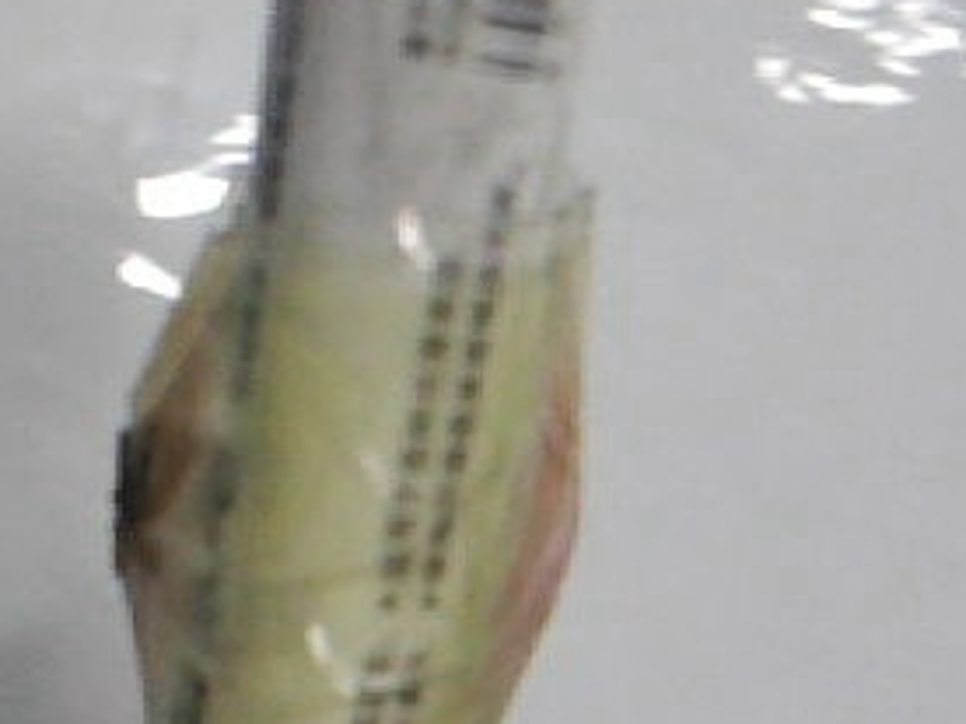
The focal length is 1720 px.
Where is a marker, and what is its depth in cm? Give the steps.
Position in the image: (344, 480)
Edge pixels: (130, 607), (539, 628)
Apparent span = sqrt((539 - 130)^2 + (628 - 607)^2) = 410 px
Actual span: about 2.2 cm
Distance from the camera = focal length * actual span / apparent span = 1720 * 2.2 / 410 = 9.2 cm
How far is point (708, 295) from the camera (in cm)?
19.1
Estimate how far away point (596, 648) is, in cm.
19.3
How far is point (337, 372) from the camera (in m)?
0.084
